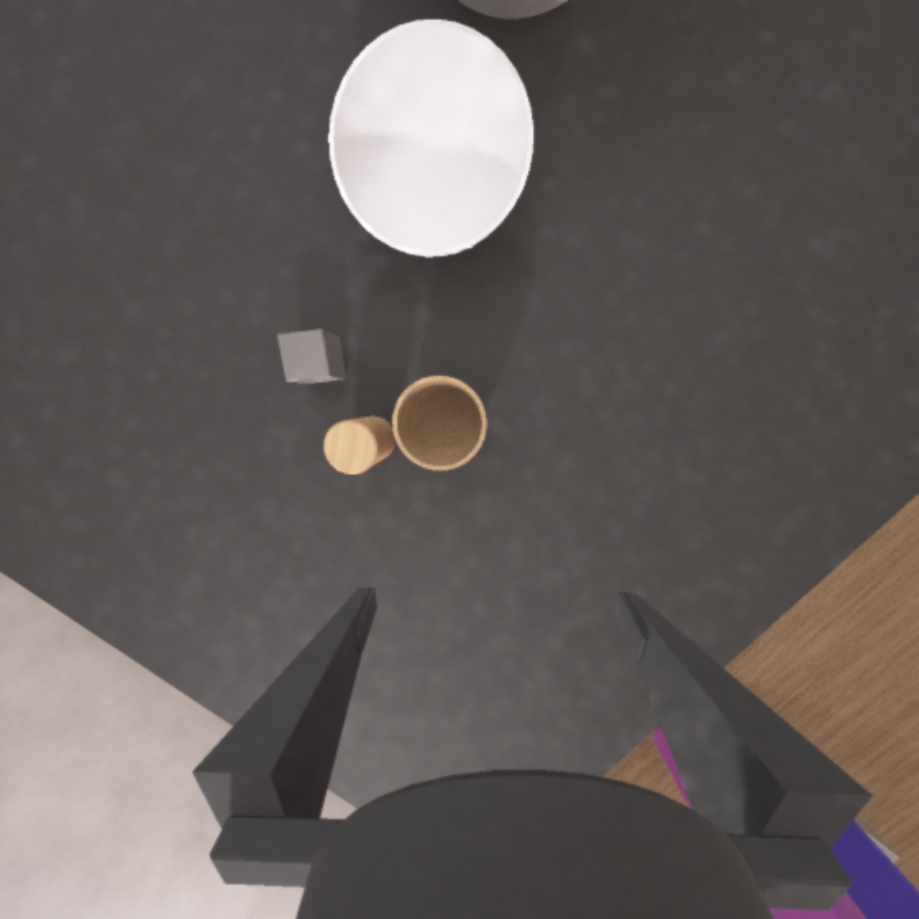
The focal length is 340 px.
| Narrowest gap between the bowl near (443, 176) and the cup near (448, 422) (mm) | 86 |
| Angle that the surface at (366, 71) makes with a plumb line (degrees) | 19 |
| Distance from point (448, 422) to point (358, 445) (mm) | 88 |
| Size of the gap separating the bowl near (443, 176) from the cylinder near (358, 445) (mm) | 126 |
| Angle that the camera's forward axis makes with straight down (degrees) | 10 |
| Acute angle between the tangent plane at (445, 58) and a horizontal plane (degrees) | 62 |
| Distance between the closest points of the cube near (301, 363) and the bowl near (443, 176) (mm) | 77 |
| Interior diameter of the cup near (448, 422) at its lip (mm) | 63 |
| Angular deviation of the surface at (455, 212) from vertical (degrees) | 88 |
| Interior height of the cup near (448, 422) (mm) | 56 |
